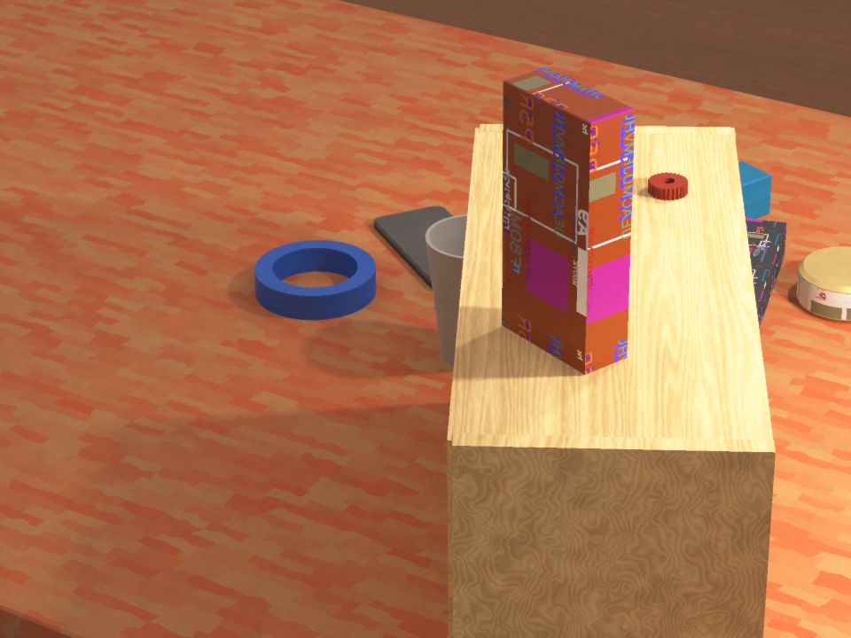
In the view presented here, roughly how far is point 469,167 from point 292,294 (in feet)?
1.138

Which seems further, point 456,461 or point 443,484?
point 443,484

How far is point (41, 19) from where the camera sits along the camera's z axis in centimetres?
283.0

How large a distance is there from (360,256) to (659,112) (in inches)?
18.48

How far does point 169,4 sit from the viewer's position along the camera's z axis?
2.864 m

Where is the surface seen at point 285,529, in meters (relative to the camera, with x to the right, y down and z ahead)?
(-0.106, 0.159, 1.916)

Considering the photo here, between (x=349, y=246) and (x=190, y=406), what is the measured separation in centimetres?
27.1

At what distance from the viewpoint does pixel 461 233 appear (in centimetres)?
213.7

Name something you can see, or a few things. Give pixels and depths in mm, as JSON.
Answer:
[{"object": "box", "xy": [566, 218], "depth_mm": 1583}]

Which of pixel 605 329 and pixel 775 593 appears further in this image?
pixel 775 593

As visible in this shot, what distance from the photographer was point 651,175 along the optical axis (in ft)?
6.094

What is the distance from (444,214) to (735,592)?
0.846 metres

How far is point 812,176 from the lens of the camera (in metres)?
2.451

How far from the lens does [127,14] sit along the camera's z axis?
283.9 centimetres

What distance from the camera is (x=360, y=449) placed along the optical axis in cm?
201.6

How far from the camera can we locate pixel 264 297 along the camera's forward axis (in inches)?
87.40

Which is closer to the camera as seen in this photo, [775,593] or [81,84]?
[775,593]

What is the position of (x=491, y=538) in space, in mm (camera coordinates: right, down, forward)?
(41, 136, 1575)
